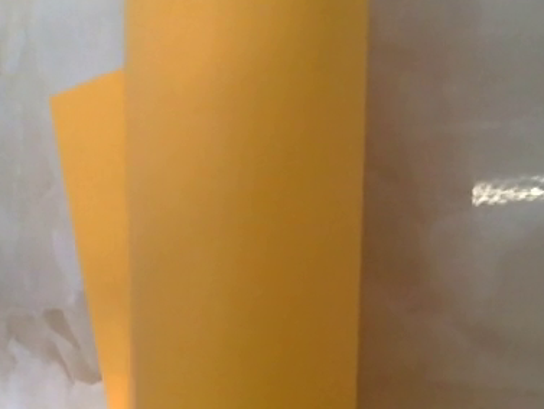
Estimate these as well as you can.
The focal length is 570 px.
The 3D distance between the spot at 0,246 and the spot at 461,192 comes to 12.7 cm.
The picture puts the spot at 349,58 at a depth of 8.3 cm.
From the lens, the spot at 520,223 is about 8.7 cm away.
